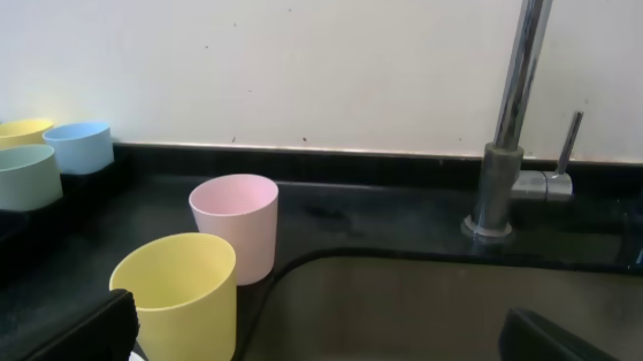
z offset the tall faucet near (517, 102) from the pink cup near (235, 224) = 0.05 meters
z offset the steel sink near (413, 320) from the point at (204, 286) = 0.13 meters
z offset the point at (285, 153) from the point at (336, 247) = 0.12 meters
